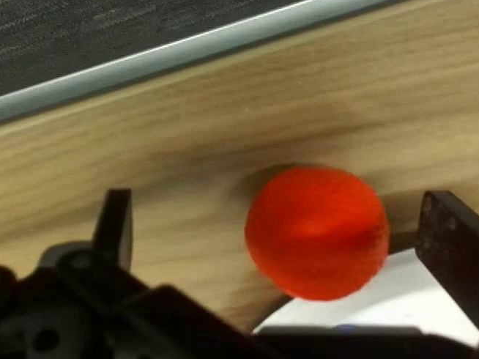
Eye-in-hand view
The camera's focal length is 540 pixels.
(1) Looking at the picture, what's the actual width of the round red-orange plushie at <315, 225> in inches?
Solution: 1.7 in
(2) Depth reading at the round red-orange plushie at <315, 225> in inches?
Solution: 6.1 in
